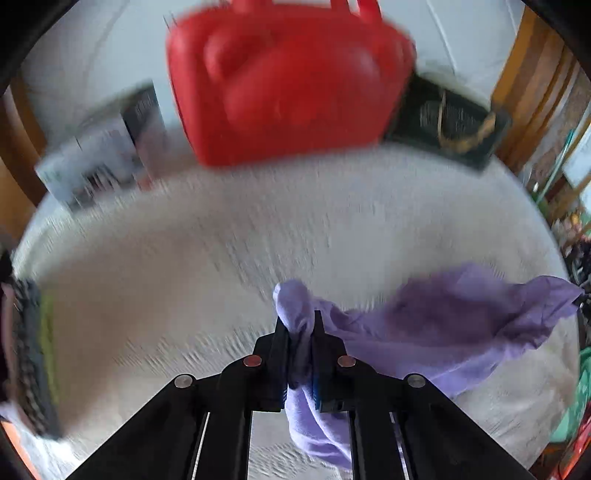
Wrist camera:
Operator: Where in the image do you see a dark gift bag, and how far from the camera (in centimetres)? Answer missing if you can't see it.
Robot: [454, 126], 29 cm
